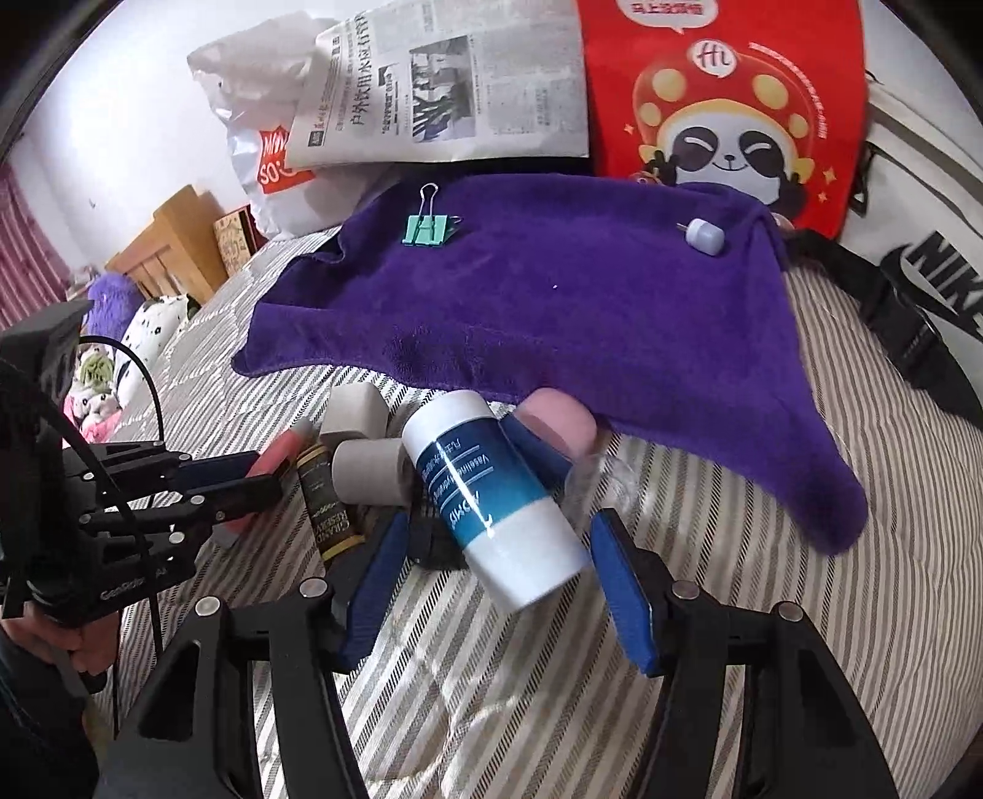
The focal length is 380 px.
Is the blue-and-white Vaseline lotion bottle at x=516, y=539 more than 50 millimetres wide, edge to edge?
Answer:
no
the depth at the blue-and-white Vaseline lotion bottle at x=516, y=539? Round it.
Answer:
Around 11 centimetres.
